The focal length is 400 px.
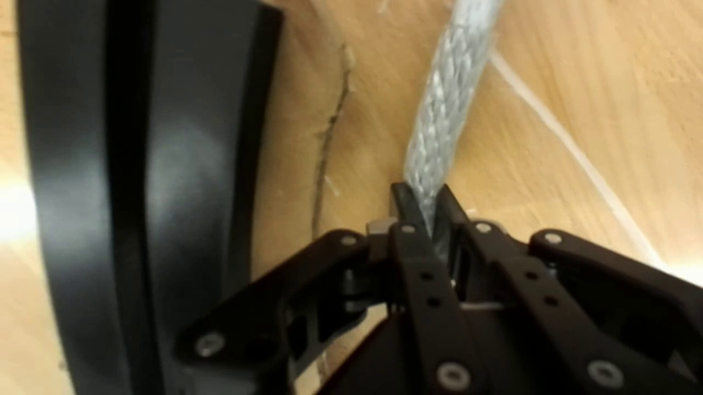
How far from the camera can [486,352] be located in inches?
3.19

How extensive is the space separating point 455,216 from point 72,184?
0.398 feet

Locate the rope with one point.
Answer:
[444, 105]

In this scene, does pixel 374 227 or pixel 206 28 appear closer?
pixel 206 28

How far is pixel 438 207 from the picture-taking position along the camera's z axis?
0.522 ft

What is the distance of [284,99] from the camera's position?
4.69 inches

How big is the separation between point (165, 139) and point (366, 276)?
0.07 m

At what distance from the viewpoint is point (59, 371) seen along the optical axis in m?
0.26

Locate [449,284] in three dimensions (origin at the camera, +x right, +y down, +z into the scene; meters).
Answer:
(0.022, 0.020, 0.094)

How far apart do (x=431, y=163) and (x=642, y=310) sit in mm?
77

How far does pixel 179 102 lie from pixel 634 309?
0.13m

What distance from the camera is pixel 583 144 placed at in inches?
6.18

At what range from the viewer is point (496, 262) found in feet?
0.34

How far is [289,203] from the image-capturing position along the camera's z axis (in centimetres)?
13.0

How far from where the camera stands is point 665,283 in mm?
101

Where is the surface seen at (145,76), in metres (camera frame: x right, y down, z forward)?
(-0.056, -0.033, 0.109)

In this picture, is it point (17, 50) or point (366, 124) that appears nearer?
point (17, 50)

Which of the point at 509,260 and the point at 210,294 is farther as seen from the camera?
the point at 210,294
